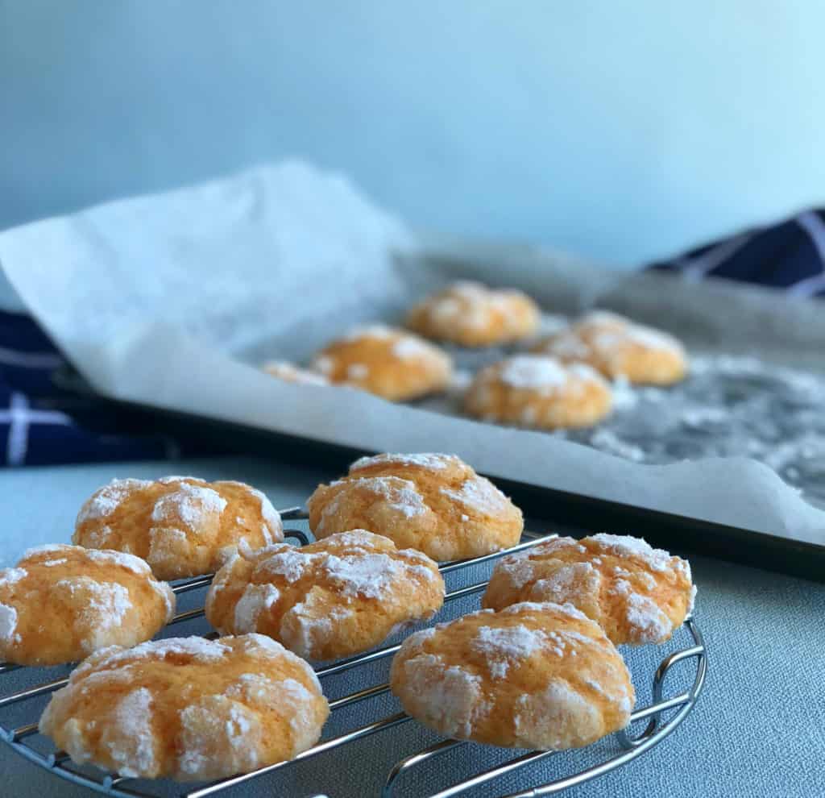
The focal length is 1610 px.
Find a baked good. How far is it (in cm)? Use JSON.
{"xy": [188, 708], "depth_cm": 35.5}
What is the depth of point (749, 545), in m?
0.492
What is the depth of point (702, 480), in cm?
50.7
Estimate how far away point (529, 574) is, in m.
0.418
